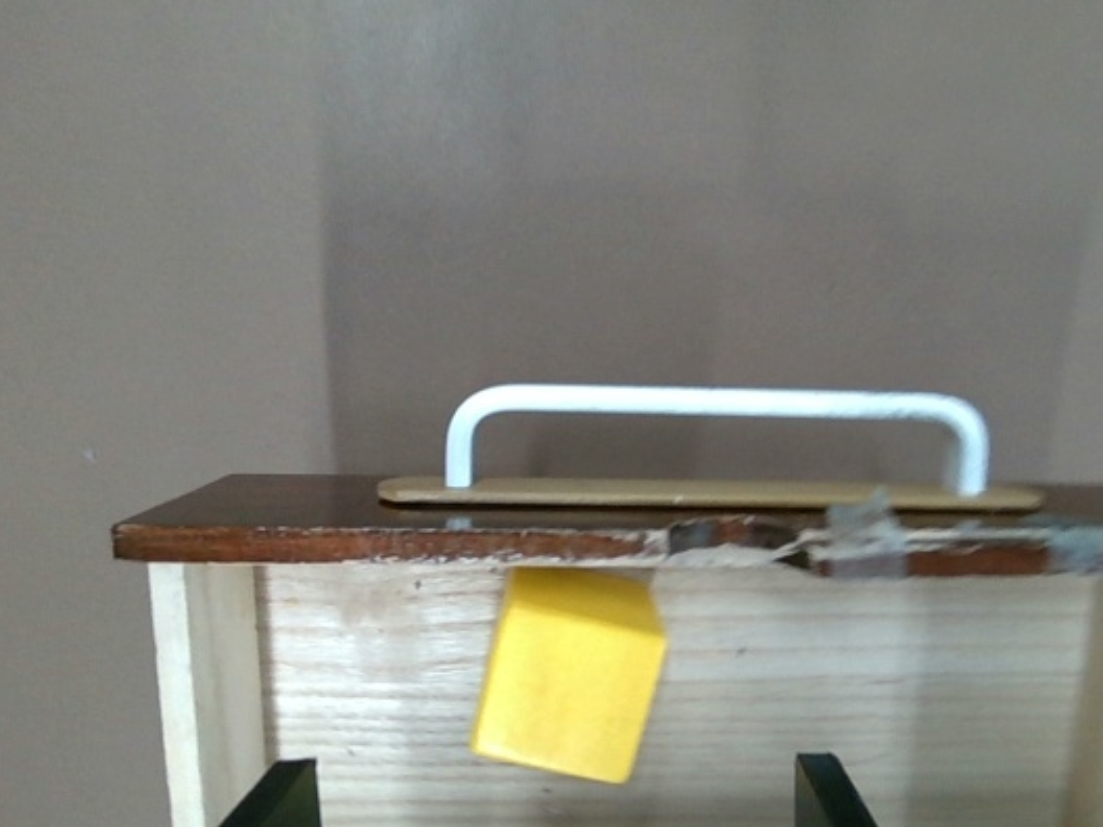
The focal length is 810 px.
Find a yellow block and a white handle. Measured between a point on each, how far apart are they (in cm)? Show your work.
Yellow block: pixel (579, 640), depth ≈ 23.3 cm
White handle: pixel (594, 399), depth ≈ 24.5 cm
Offset in the image plane ≈ 7.0 cm
Depth offset = 24.5 - 23.3 = 1.2 cm
Distance = √(offset in the image plane² + depth offset²) = √(7.0² + 1.2²) = 7.1 cm
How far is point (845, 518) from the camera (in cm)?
22.3
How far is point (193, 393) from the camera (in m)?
0.366
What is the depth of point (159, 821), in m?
0.418
